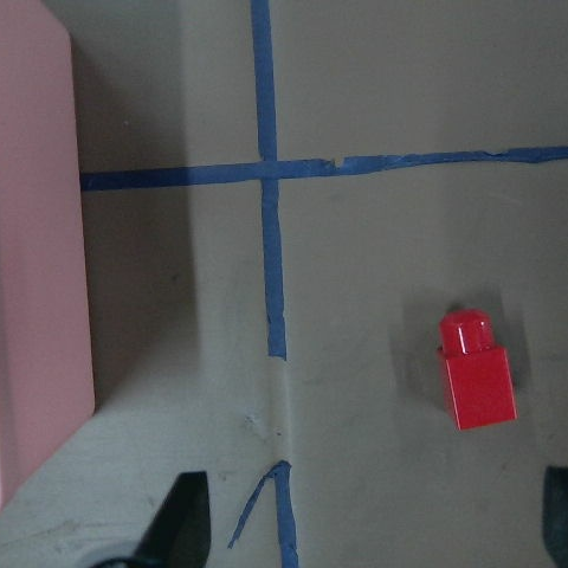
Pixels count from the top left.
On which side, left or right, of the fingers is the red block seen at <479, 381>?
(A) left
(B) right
B
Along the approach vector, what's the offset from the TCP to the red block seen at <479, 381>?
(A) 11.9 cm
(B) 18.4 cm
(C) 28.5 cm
A
